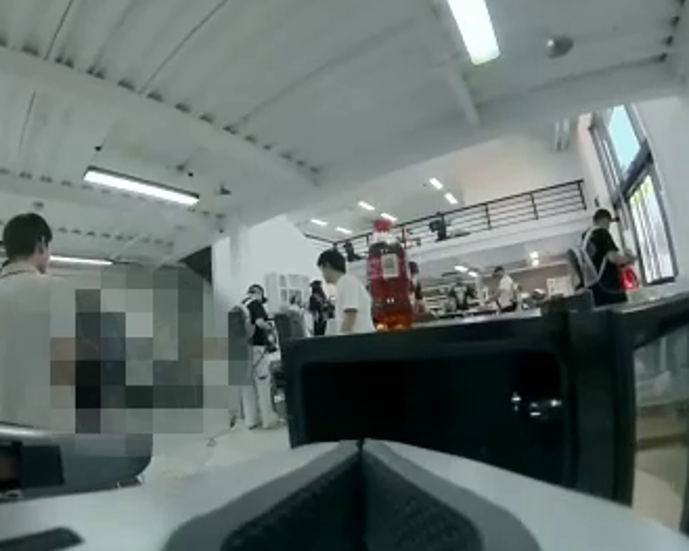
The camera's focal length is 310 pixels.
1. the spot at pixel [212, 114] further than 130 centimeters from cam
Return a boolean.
True
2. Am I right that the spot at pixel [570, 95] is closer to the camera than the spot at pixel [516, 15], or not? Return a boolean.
False
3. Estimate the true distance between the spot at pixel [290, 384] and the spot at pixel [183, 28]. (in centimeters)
214 centimeters.
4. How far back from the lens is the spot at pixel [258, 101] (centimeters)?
229 centimeters.
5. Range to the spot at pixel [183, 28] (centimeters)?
151 centimeters.
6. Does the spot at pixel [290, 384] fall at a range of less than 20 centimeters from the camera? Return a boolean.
False
